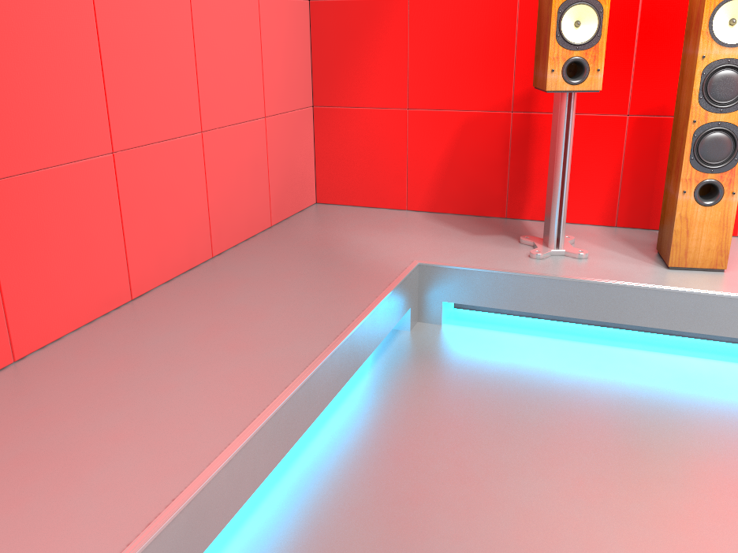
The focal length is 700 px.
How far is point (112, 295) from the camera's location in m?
2.27

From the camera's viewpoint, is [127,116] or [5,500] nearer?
[5,500]

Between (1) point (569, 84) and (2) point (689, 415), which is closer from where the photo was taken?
(2) point (689, 415)

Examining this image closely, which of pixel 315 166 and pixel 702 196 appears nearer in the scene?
pixel 702 196

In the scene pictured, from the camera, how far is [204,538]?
143 centimetres

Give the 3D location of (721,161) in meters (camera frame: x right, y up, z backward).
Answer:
(1.24, 0.41, -2.46)

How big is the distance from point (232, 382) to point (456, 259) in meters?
1.23

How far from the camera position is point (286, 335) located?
6.85 ft

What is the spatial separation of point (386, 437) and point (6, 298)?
3.65ft

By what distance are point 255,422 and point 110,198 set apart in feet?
3.30

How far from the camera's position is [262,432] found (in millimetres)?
1627

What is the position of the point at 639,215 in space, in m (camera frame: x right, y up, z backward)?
(1.22, 0.27, -3.14)

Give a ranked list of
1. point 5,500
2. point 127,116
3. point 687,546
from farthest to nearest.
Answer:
1. point 127,116
2. point 687,546
3. point 5,500

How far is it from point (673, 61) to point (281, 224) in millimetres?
1842

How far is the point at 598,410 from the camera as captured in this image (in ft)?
7.04

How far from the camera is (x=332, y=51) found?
11.2 feet

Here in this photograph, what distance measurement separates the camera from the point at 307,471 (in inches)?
73.3

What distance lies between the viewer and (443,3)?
10.3ft

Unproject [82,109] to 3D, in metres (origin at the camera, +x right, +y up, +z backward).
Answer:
(-0.85, 0.49, -2.06)

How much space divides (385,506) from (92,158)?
4.39 feet

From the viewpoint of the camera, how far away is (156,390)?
1774 mm

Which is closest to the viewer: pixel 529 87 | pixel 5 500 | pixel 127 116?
pixel 5 500

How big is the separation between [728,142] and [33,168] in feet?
7.35
